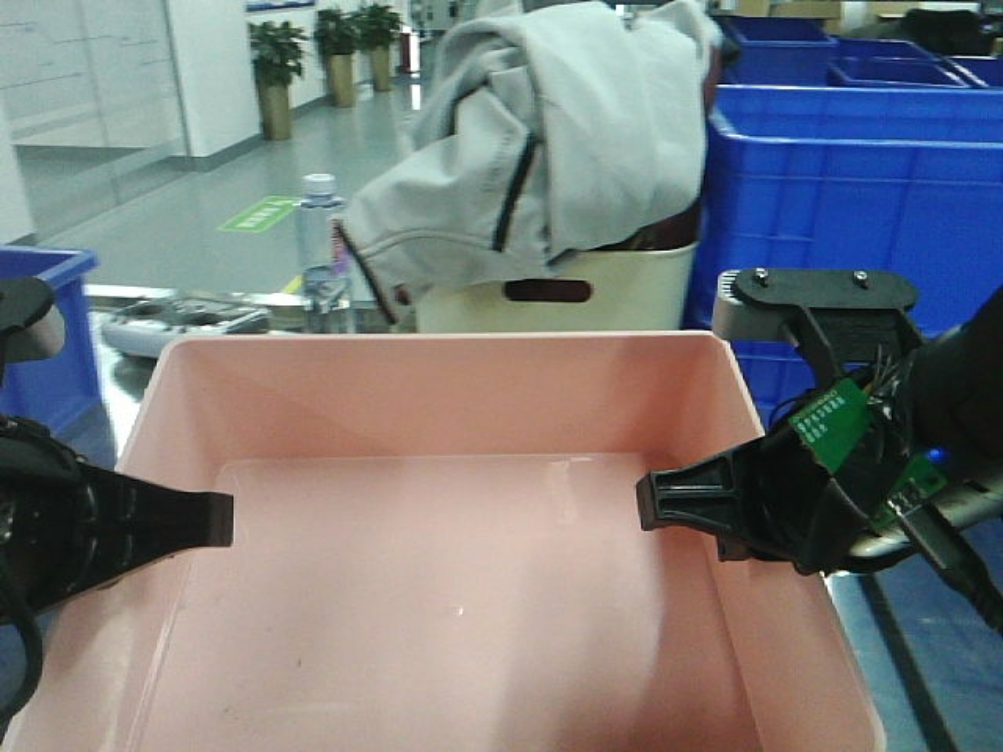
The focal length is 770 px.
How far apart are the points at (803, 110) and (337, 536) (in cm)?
71.5
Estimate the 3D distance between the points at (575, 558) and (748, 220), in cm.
33.7
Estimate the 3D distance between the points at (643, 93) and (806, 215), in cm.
16.8
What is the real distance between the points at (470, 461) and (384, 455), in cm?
5.6
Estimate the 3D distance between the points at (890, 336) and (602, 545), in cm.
20.9
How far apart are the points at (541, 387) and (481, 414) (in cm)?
4.2
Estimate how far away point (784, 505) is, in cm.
31.4
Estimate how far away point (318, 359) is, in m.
0.45
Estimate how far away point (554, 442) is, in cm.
50.1
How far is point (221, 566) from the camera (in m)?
0.44
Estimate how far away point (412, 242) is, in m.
0.56
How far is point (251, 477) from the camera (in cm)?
49.2
